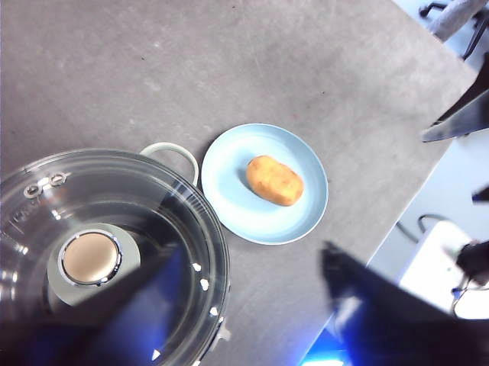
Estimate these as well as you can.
Input: If this image were spun half a turn, would the gripper appear right of the lid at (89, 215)?
Output: no
Input: Which side edge of the frame is the lid closest to: left or right?
Output: left
